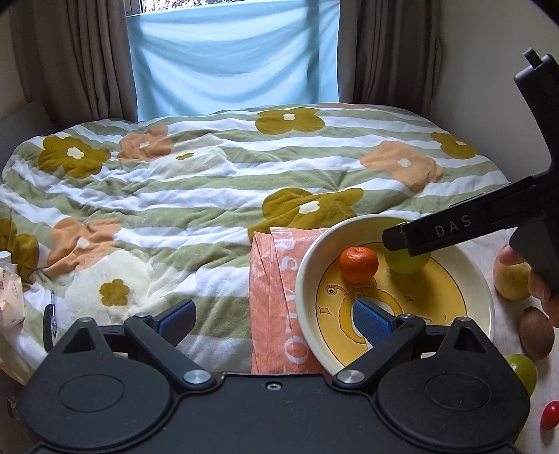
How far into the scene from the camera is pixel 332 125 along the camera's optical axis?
0.920m

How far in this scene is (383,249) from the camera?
0.902 ft

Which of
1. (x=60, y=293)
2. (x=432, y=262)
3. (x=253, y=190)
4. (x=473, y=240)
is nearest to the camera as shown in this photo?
(x=432, y=262)

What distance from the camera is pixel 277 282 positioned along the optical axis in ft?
0.831

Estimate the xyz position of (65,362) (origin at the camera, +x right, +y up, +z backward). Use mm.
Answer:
(-63, -36, -53)

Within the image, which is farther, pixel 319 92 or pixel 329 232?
pixel 319 92

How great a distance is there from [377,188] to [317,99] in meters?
1.016

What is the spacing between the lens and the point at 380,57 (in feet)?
3.440

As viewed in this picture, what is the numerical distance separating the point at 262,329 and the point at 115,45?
1439 millimetres

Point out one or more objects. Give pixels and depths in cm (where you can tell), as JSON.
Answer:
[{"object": "brown kiwi", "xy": [536, 334]}, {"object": "paper packet", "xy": [12, 297]}, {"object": "pen", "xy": [52, 314]}, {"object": "green-and-white striped floral quilt", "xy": [210, 168], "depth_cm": 77.2}, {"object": "yellowish-red apple", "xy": [512, 281]}]

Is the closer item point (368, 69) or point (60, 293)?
point (60, 293)

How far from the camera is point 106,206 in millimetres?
685

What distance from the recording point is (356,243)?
0.900 feet

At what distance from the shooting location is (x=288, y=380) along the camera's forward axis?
2.45 inches

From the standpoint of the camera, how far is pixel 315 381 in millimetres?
62

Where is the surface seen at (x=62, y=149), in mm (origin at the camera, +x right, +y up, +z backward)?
(-818, 362, -709)

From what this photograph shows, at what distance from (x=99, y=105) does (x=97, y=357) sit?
147.5 cm

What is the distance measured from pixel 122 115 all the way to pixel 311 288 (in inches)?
57.69
